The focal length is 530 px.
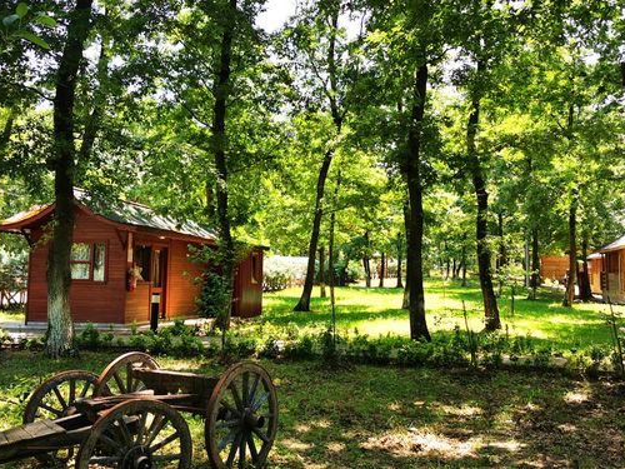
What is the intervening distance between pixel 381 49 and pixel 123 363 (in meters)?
8.22

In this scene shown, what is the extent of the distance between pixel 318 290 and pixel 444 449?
3254 centimetres

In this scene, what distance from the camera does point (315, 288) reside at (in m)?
41.2

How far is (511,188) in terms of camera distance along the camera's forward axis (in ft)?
66.1

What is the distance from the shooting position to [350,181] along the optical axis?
73.8ft

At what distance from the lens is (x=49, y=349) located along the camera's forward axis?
33.4 ft

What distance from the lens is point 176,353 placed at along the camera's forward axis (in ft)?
35.4

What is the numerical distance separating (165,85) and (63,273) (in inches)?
212

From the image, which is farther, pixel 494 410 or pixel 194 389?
pixel 494 410

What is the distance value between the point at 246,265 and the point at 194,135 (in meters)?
6.56

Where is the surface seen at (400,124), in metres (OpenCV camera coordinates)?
(1.80, -2.24, 10.88)

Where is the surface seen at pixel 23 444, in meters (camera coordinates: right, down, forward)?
(-1.88, 1.37, 3.45)

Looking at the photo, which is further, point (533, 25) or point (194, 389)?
point (533, 25)

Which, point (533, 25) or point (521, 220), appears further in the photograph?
point (521, 220)

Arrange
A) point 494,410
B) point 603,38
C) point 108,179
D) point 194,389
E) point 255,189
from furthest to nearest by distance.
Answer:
point 255,189 > point 108,179 > point 603,38 > point 494,410 > point 194,389

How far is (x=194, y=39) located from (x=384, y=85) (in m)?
4.54

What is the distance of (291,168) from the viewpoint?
20821 mm

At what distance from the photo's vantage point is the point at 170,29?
1134 cm

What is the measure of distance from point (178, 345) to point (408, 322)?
8124mm

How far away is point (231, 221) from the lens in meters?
14.0

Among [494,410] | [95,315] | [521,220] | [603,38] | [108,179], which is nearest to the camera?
[494,410]

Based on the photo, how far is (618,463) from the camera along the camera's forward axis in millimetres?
5255

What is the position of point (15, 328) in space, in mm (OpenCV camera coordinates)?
(-8114, 2562, 14486)
